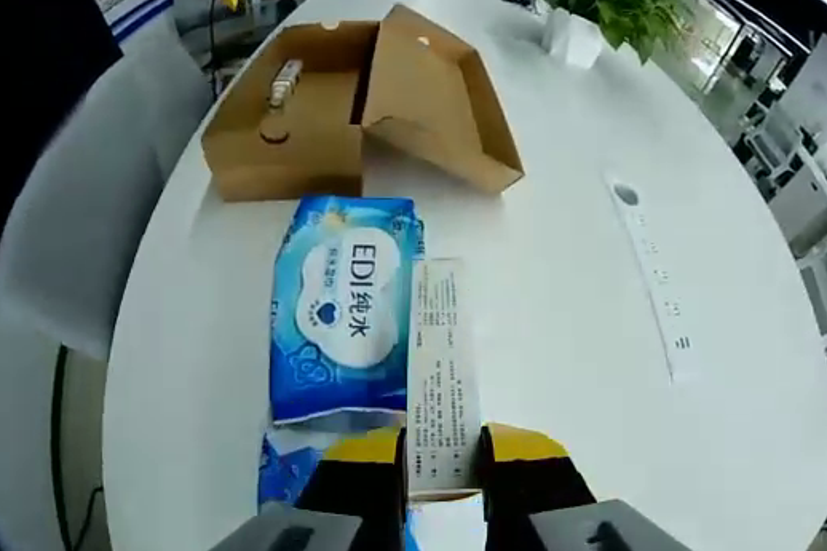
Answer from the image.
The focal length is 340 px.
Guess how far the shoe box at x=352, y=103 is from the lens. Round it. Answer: Around 40 cm
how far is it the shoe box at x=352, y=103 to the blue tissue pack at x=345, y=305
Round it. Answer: Around 32 cm
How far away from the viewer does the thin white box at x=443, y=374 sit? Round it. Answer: Around 13 cm
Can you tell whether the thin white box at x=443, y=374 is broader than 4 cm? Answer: No
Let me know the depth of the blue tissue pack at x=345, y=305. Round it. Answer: Around 23 cm
